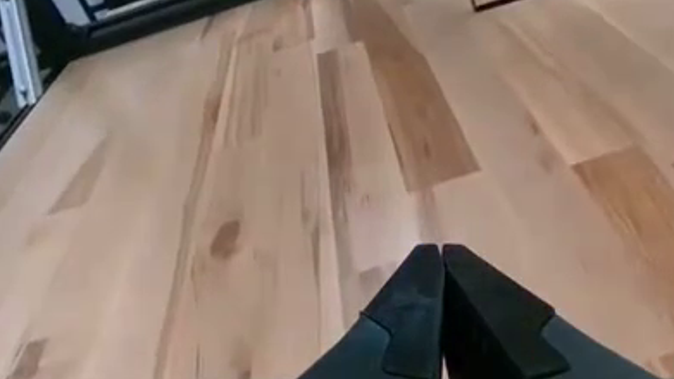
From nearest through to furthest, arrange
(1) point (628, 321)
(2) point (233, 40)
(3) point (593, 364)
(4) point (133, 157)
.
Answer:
(3) point (593, 364) → (1) point (628, 321) → (4) point (133, 157) → (2) point (233, 40)

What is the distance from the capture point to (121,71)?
25.27 inches

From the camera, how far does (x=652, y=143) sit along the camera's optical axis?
0.28m

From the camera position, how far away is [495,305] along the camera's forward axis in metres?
0.08

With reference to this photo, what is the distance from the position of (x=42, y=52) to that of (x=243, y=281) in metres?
0.56

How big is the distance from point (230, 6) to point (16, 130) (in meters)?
0.28

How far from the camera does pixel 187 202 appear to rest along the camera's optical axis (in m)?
0.38

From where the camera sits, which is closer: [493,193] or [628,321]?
[628,321]

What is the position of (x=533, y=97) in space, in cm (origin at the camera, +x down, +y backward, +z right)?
(-6.0, -35.0, 12.8)

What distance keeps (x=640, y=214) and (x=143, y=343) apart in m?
0.25

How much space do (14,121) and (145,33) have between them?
0.627 ft

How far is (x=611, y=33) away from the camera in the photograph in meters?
0.38

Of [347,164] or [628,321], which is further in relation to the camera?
[347,164]

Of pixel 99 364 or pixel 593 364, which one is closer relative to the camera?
pixel 593 364

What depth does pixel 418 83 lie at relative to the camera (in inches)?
16.21

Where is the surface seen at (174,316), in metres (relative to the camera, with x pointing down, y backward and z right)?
(0.065, -0.303, -0.083)

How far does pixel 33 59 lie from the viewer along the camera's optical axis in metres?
0.67

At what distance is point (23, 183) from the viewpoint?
0.49 m

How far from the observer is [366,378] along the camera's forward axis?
60mm

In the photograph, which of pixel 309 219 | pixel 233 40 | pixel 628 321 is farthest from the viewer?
pixel 233 40

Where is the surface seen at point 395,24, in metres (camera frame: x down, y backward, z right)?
(-0.151, -0.507, 0.055)

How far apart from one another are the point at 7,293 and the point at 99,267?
61 millimetres

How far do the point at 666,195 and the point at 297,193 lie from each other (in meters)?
0.21
